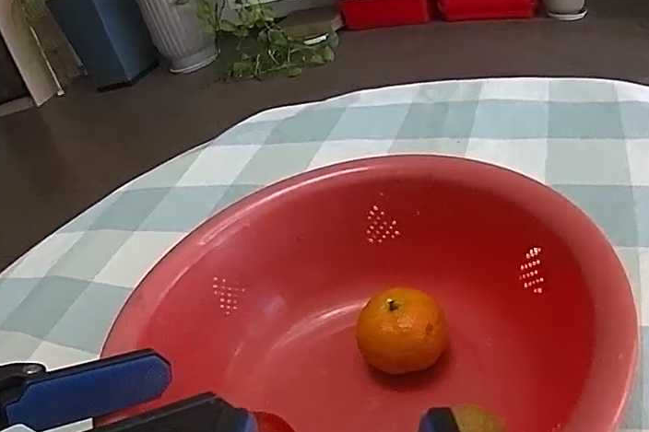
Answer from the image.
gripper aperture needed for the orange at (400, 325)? 37mm
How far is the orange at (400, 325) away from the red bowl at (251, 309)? 78mm
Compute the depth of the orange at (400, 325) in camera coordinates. 220mm
